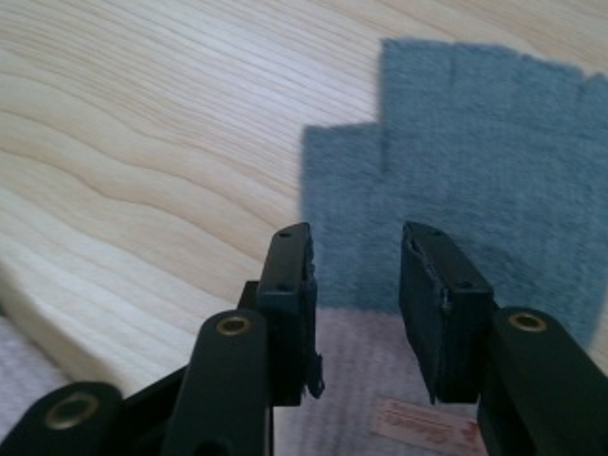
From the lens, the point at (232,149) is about 6.2 inches away.
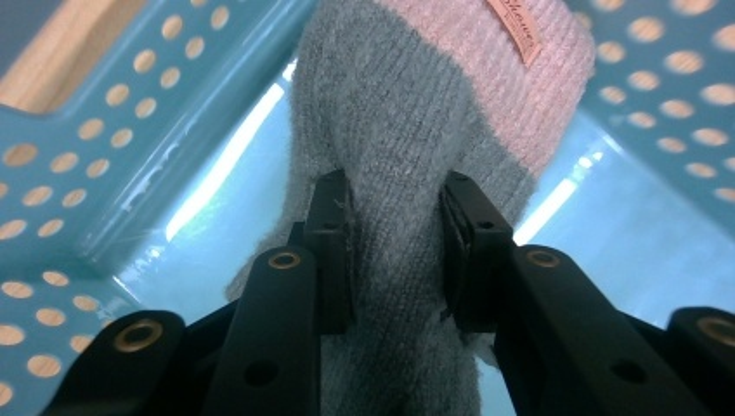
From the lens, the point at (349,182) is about 4.0 inches away.
